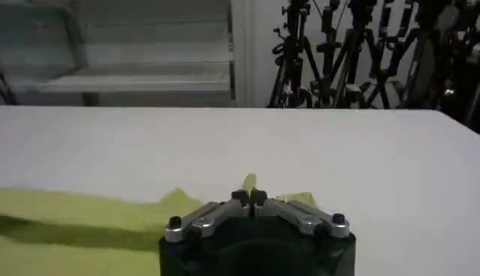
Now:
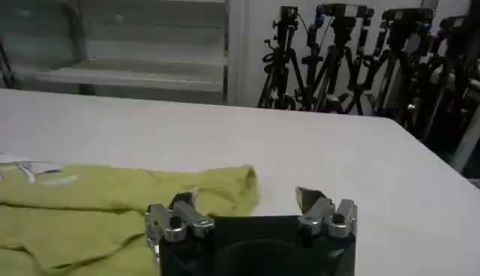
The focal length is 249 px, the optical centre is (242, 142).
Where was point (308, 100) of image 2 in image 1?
[326, 92]
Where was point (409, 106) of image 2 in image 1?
[447, 91]
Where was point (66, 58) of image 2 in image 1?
[65, 66]
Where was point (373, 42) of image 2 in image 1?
[397, 21]
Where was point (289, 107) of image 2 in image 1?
[304, 102]
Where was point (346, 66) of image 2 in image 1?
[367, 51]
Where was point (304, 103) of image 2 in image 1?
[322, 96]
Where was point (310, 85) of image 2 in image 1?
[327, 76]
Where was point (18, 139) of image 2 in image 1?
out of view
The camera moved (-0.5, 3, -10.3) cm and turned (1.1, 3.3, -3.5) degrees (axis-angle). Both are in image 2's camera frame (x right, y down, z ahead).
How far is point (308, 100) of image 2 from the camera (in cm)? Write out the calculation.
Match in image 1: (326, 92)
Lens distortion: small
Without the rotation = (326, 92) rotated by (-1.1, -3.3, 3.5) degrees = (313, 102)
Disparity in x = 313 - 308 = 5 px, too small to triangulate
Depth ~ 122.4 cm
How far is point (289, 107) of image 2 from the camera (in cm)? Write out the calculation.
Match in image 1: (304, 102)
Lens distortion: small
Without the rotation = (304, 102) rotated by (-1.1, -3.3, 3.5) degrees = (291, 111)
Disparity in y = 111 - 107 = 4 px, too small to triangulate
Depth ~ 122.0 cm
